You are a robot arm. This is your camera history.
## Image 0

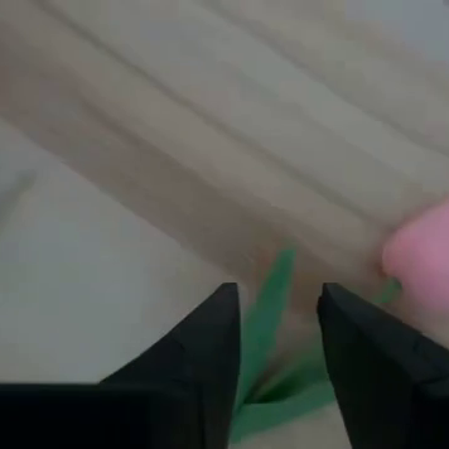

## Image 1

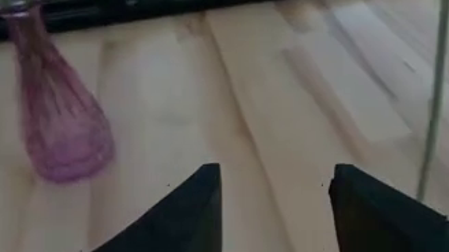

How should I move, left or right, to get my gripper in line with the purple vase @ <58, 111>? left
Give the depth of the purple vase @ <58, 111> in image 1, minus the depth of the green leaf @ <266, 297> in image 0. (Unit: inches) 6.7
